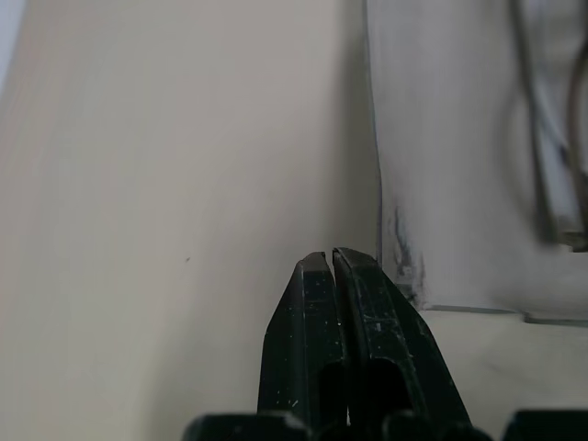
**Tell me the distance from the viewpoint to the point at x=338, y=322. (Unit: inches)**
Roughly 2.7 in

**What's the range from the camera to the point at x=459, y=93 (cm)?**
Roughly 12.9 cm

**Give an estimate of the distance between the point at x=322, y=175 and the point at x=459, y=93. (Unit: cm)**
Roughly 6.2 cm

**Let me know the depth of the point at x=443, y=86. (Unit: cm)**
Roughly 13.2 cm

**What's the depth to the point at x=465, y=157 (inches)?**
Roughly 4.9 in

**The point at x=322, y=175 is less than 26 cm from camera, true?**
Yes

